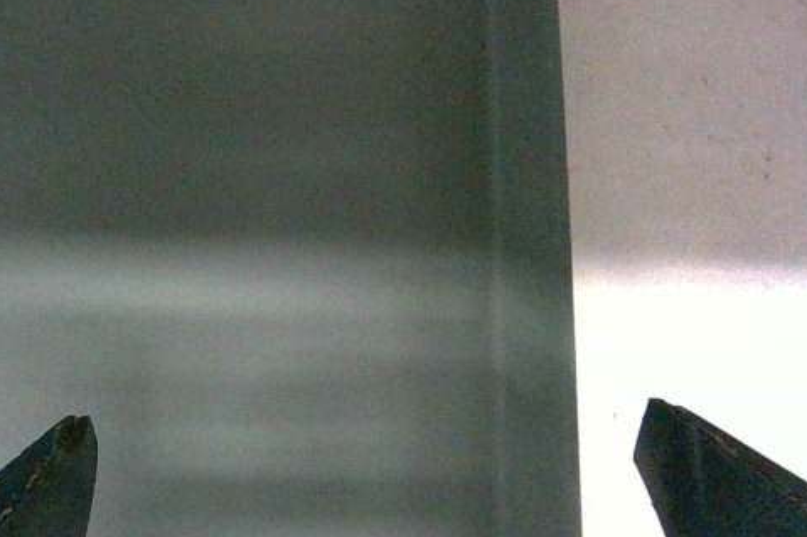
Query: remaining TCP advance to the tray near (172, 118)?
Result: Roughly 6.1 cm
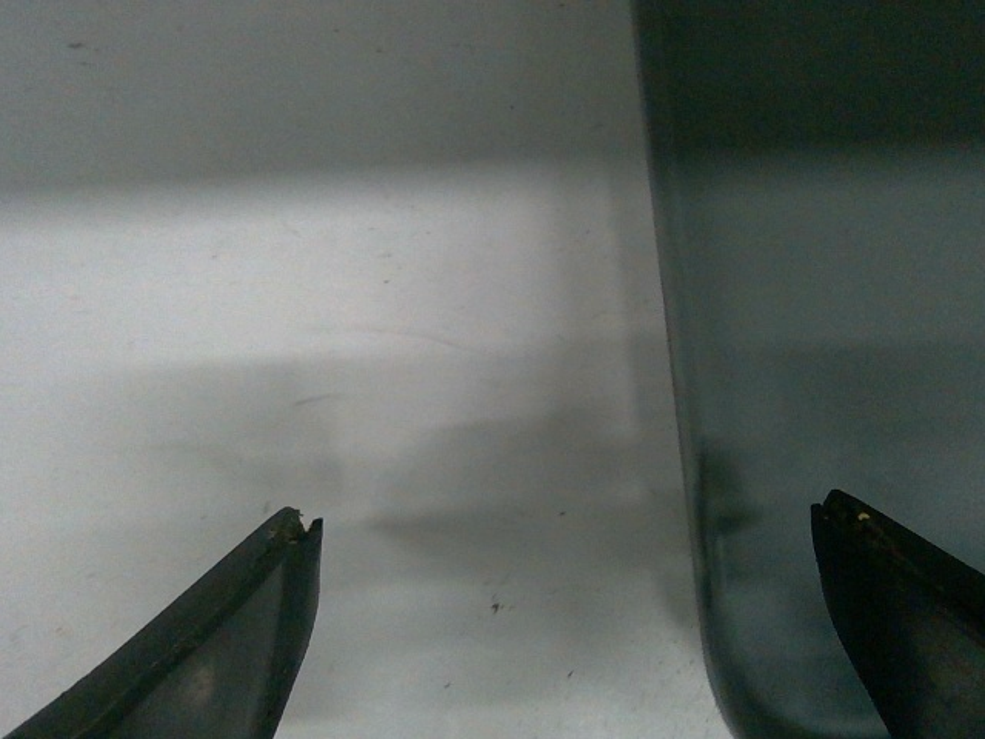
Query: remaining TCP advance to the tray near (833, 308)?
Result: Roughly 3.6 cm
